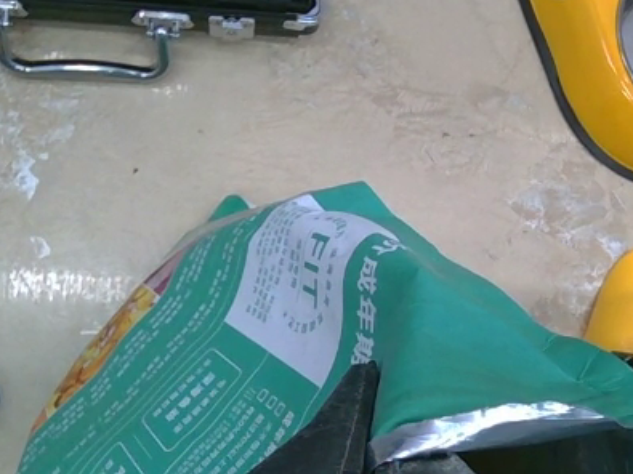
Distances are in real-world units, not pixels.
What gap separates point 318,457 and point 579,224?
0.46 meters

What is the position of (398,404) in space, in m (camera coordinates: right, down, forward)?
(0.014, 0.028, 0.114)

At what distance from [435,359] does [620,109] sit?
1.427 feet

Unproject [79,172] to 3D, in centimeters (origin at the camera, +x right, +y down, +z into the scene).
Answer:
(-14.9, -4.1, 46.7)

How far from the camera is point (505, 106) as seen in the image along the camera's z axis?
515mm

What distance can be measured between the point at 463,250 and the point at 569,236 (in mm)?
87

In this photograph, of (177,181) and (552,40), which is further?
(552,40)

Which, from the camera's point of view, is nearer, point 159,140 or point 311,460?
point 311,460

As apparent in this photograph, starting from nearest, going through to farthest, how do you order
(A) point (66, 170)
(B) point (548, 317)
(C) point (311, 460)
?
(C) point (311, 460) → (A) point (66, 170) → (B) point (548, 317)

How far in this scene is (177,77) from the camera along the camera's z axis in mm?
484

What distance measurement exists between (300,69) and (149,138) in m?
0.11

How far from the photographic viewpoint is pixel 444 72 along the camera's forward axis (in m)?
0.51

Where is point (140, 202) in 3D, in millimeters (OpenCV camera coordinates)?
(-112, -22, 470)

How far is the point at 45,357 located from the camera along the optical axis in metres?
0.45

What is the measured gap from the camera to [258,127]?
1.598 feet

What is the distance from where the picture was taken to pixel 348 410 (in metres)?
0.11

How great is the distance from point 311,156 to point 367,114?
0.05 metres

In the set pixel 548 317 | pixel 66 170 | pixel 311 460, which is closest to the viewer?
pixel 311 460

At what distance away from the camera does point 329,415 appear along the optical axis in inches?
4.45

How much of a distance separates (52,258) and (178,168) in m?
0.10

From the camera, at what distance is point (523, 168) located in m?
0.51

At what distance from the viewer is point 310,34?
18.96 inches

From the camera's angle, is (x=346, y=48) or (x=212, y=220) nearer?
(x=212, y=220)
